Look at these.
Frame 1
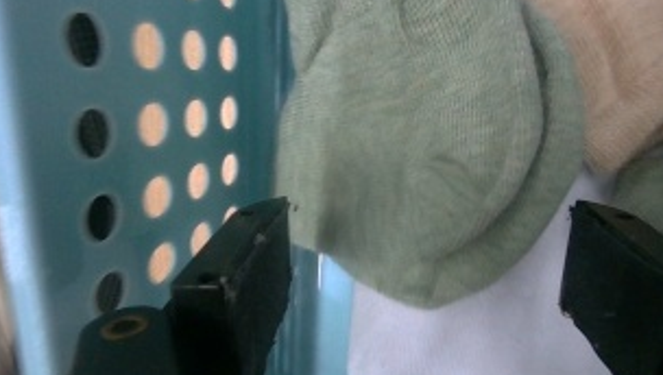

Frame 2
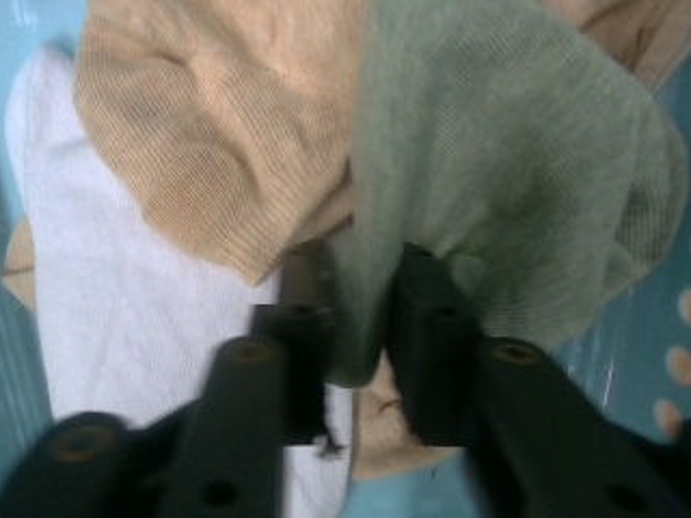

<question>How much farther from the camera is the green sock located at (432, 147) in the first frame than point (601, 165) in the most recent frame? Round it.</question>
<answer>1 in.</answer>
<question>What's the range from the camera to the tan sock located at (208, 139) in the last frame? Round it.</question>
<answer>About 4 in.</answer>
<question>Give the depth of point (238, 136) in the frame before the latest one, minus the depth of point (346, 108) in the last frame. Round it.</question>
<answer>1 in.</answer>
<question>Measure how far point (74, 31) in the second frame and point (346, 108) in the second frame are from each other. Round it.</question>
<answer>About 3 in.</answer>
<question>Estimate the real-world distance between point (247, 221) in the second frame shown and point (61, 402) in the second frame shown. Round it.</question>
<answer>About 3 in.</answer>
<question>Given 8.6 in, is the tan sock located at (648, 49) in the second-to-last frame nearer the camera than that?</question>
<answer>Yes.</answer>
